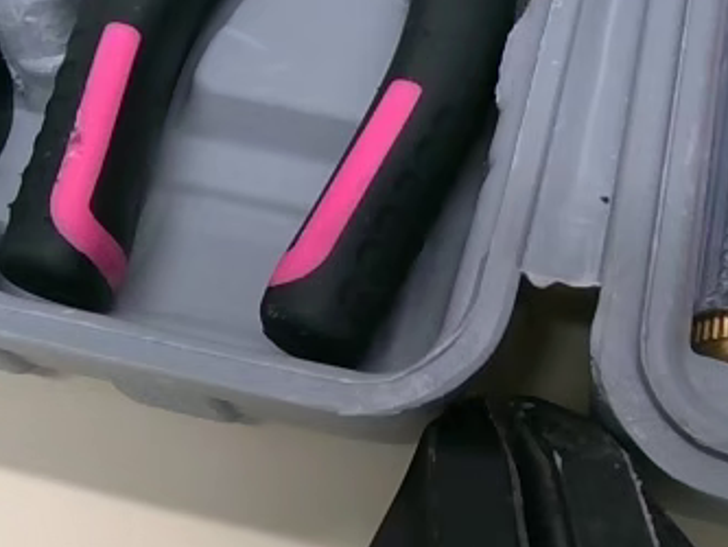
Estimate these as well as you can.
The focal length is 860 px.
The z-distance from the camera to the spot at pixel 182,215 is 10.7 cm.
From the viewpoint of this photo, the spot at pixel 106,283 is 10.0 cm away.
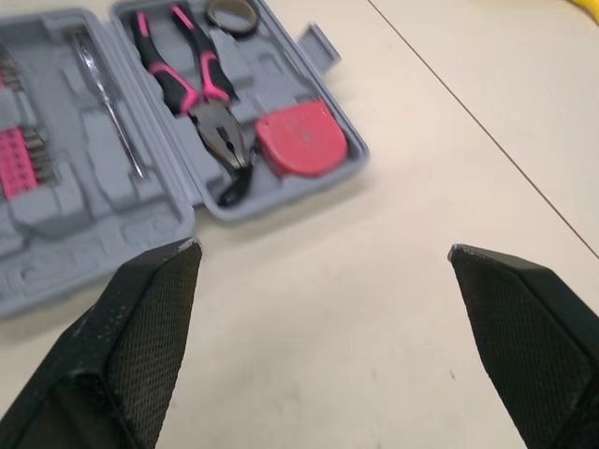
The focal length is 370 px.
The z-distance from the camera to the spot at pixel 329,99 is 27.0 cm.
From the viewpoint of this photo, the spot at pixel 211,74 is 25.6 cm away.
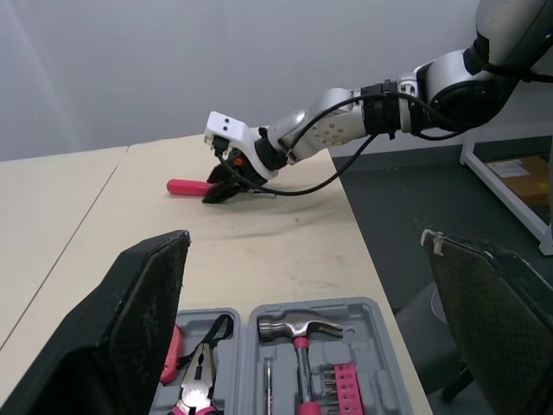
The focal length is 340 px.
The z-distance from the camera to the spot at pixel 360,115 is 37.6 cm.
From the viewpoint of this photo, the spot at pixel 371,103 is 37.1 cm away.
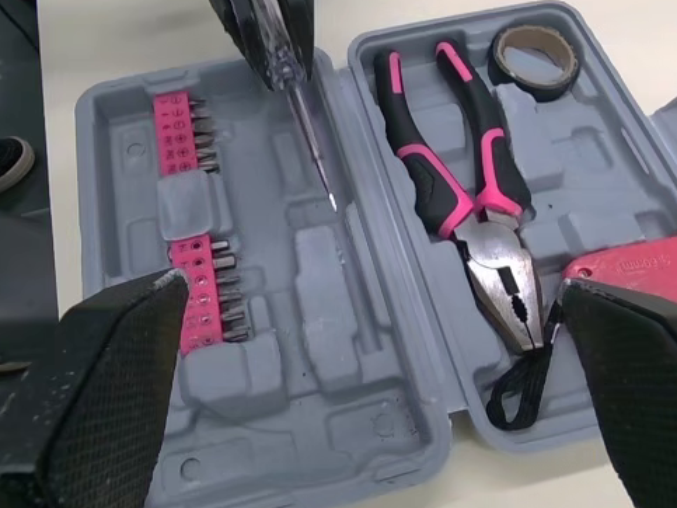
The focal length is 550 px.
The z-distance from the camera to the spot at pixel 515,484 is 19.6 cm.
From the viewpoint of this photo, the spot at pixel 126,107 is 25.8 cm away.
